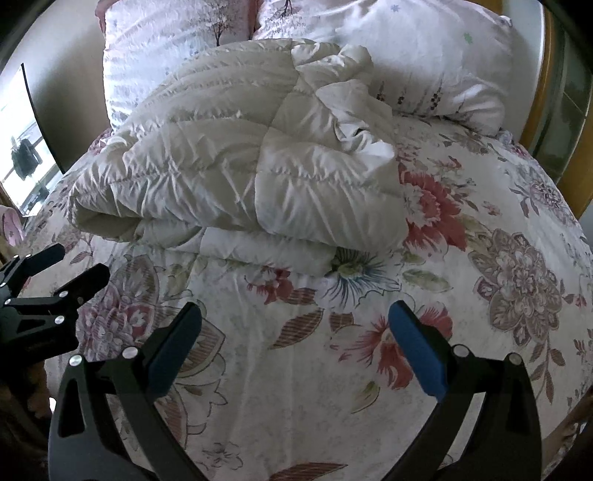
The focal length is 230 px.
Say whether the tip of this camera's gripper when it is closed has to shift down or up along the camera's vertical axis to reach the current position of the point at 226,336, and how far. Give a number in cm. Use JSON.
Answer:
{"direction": "down", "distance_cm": 2.3}

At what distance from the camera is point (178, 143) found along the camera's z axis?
0.109 m

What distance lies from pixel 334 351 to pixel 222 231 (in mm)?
105

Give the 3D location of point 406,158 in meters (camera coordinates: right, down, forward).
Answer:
(0.136, -0.103, 0.244)

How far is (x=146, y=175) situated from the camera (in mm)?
104

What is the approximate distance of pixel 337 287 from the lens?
14.9 cm

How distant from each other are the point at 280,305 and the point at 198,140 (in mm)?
112

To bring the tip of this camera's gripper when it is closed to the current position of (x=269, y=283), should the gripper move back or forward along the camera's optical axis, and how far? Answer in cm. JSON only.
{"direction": "forward", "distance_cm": 2.4}

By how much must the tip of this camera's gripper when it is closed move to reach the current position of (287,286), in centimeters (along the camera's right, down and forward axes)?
(-0.7, -0.6, 2.2)

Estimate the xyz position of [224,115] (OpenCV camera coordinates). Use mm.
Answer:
(-46, -82, 126)

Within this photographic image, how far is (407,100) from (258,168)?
0.345 m

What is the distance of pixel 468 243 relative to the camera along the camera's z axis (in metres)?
0.163

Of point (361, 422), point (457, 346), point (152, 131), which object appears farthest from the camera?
point (152, 131)

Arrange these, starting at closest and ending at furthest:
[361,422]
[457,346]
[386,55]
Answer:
[457,346], [361,422], [386,55]

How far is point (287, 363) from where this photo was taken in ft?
0.392

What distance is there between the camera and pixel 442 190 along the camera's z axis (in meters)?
0.206

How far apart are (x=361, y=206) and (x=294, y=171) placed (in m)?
0.038

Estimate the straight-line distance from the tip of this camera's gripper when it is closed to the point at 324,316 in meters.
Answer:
0.021

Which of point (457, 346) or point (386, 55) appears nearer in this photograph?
point (457, 346)

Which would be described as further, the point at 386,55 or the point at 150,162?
the point at 386,55

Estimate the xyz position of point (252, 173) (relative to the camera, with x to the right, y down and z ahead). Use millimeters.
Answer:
(-22, -35, 111)

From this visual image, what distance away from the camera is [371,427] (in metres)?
0.090

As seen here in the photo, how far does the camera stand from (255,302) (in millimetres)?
145

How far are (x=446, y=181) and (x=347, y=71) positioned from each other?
164 mm

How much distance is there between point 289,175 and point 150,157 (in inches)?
3.23

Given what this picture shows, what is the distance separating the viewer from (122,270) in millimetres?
163
